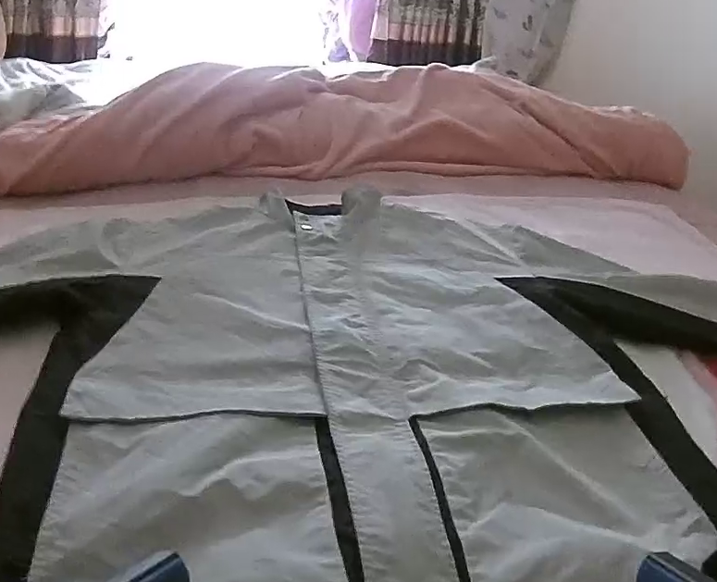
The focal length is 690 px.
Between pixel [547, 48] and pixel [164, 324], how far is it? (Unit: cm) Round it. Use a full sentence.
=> Pixel [164, 324] and pixel [547, 48] sit about 268 centimeters from each other.
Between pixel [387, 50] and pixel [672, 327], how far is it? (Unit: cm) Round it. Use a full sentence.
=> Pixel [672, 327] and pixel [387, 50] sit about 253 centimeters from each other.
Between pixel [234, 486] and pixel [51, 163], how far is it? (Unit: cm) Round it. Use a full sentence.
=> Pixel [51, 163] and pixel [234, 486] sit about 79 centimeters from each other.
